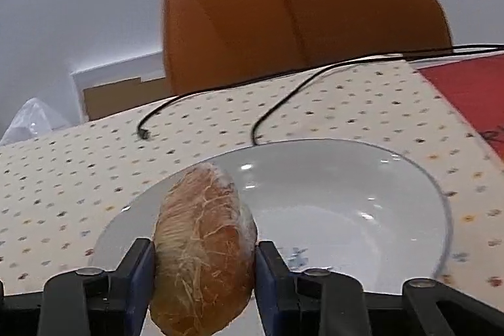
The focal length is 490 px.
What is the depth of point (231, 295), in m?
0.118
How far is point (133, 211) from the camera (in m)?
0.323
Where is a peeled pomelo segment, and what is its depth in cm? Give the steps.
Pixel: (202, 254)
Endpoints: (155, 251), (254, 253)
Size in the image = sqrt((254 - 155)**2 + (253 - 251)**2) = 99 px
Actual size ~ 2.6 cm
Depth = focal length * actual size / size in the image = 490 * 2.6 / 99 = 12.9 cm
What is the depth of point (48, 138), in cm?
61.7
